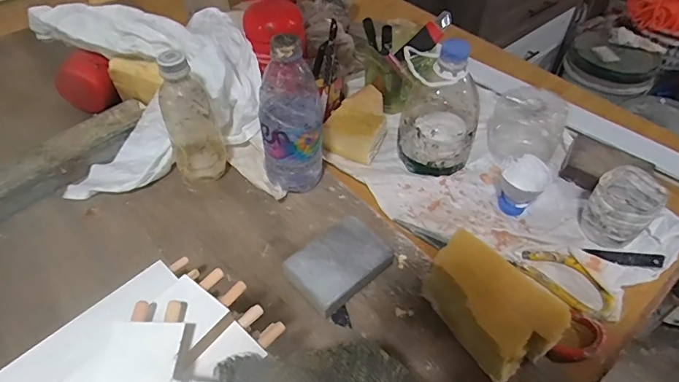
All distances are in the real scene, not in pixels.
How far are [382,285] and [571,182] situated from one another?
0.292 metres

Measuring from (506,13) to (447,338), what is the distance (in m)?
1.194

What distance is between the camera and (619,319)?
463 mm

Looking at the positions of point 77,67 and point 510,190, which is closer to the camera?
point 510,190

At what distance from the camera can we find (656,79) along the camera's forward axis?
59.40 inches

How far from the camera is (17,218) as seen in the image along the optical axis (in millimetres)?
530

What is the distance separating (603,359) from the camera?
1.424 ft

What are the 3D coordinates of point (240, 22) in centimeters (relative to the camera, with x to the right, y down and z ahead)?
(-13.6, -23.3, 61.9)

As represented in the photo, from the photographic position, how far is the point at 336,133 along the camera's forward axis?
58.9cm

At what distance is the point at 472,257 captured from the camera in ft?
1.431

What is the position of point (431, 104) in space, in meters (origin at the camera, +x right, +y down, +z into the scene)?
(0.125, -0.117, 0.609)

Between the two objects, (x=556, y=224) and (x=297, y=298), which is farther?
(x=556, y=224)

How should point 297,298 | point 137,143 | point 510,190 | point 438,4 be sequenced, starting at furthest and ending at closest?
point 438,4 → point 137,143 → point 510,190 → point 297,298

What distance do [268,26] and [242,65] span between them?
65 mm

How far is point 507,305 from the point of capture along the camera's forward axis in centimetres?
41.0

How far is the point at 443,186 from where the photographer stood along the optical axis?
0.572m

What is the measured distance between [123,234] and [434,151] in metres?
0.384

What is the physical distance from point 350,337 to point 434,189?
22.6 cm

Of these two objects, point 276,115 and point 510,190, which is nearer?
point 276,115

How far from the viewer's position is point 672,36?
1538mm

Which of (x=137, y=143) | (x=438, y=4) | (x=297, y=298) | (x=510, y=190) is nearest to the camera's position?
(x=297, y=298)

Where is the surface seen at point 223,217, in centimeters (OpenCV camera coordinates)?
(-13.9, 3.2, 53.8)

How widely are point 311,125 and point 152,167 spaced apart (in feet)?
0.720
